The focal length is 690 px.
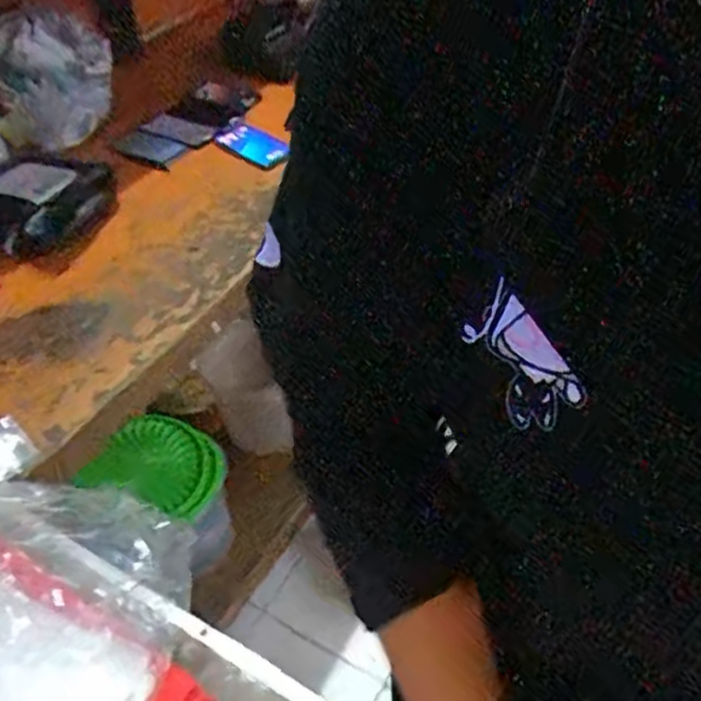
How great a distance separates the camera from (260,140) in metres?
1.290

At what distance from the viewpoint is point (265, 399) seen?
1.368 m

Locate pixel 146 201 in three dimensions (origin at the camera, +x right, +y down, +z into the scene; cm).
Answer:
(-35.7, -26.0, 121.5)

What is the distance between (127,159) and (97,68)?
0.206m

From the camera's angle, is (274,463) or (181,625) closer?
(181,625)

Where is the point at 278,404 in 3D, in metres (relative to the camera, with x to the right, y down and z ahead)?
(-0.145, 0.110, 1.404)

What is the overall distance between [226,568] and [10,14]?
1010mm

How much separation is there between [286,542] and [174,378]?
581 mm

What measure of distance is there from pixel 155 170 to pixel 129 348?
47.8 centimetres

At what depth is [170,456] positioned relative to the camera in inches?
47.22

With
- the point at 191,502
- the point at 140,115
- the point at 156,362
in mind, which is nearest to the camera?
the point at 156,362

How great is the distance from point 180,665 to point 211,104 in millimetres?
1325

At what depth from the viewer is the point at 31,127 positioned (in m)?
1.411

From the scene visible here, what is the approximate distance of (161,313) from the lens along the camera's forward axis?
101.8 centimetres

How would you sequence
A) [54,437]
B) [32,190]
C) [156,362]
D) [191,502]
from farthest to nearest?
[191,502] > [32,190] > [156,362] > [54,437]

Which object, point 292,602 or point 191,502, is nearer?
point 191,502

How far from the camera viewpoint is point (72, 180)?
1.199 m

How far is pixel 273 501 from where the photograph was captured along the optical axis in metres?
1.431

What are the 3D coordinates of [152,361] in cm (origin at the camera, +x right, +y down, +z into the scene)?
(-26.8, 1.5, 93.8)

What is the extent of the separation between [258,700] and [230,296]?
0.604 meters

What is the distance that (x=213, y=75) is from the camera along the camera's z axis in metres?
1.634

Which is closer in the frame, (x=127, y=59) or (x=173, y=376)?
(x=173, y=376)

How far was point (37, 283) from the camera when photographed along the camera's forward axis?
1.086 m
